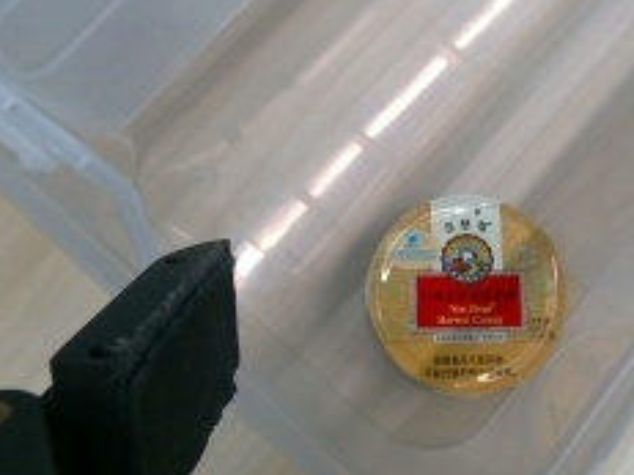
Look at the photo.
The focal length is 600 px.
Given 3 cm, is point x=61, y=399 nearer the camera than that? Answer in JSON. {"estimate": false}
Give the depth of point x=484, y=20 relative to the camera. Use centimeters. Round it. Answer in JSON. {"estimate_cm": 25}
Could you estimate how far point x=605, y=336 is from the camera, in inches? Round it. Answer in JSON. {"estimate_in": 8}
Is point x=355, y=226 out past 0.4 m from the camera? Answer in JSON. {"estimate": false}
